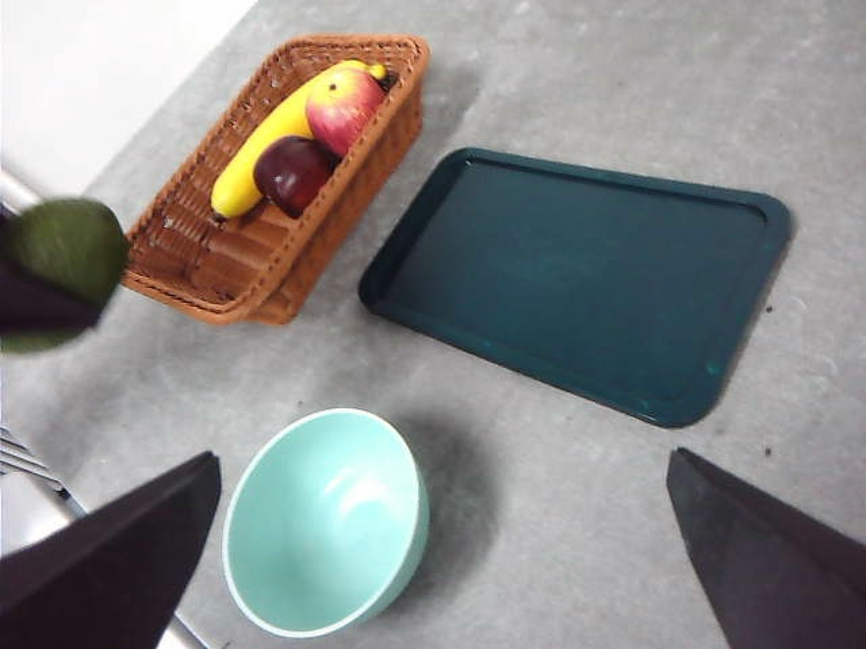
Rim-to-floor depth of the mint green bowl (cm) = 5.1
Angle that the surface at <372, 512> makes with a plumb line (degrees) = 86
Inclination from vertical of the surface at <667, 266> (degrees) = 89
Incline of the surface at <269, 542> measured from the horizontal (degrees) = 63
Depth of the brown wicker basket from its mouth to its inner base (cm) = 5.3
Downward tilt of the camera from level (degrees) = 51
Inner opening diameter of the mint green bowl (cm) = 11.4
